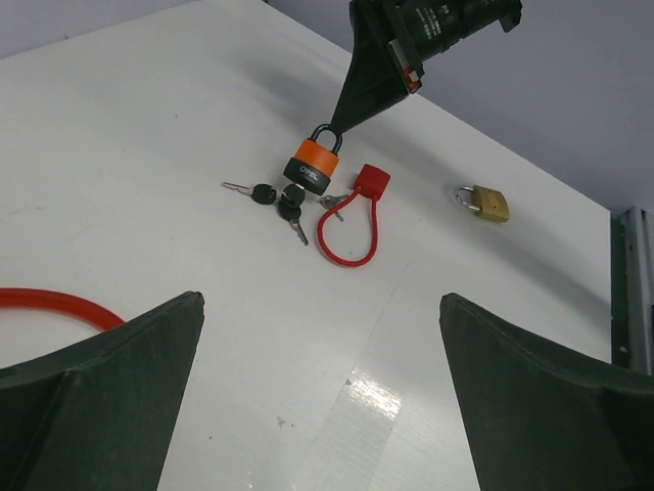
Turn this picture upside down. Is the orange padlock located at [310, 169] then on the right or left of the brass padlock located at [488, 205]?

right

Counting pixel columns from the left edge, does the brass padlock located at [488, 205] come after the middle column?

yes

